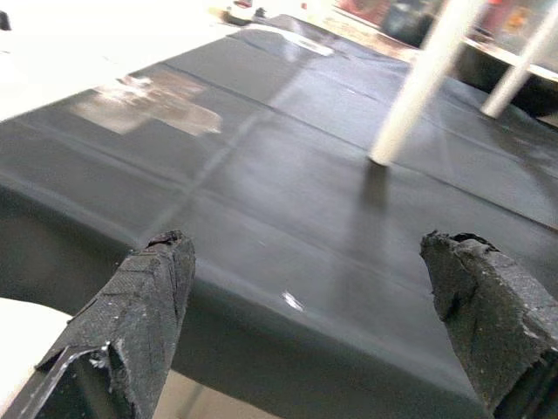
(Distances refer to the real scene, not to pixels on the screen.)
How far apart, point to point, are point (x=265, y=197) and point (x=310, y=289)? Use a full sentence. -> The Euclidean distance from point (x=265, y=197) to point (x=310, y=289) measures 9cm.
Give me the range from the camera to point (x=459, y=130). Use a full sentence. -> The range from the camera to point (x=459, y=130) is 58cm.
What is the range offset of point (x=395, y=17) behind point (x=332, y=381)? Use a full sentence. -> The additional distance from the camera to point (x=395, y=17), beyond point (x=332, y=381), is 88cm.
Which of point (x=265, y=197) and point (x=310, y=289) is the camera farther from? Use a full sentence. -> Comparing point (x=265, y=197) with point (x=310, y=289), the object at greater depth is point (x=265, y=197).
Which one is more in the foreground, point (x=466, y=264) or point (x=152, y=104)? Use a full sentence. -> Of point (x=466, y=264) and point (x=152, y=104), the one in front from the camera's view is point (x=466, y=264).
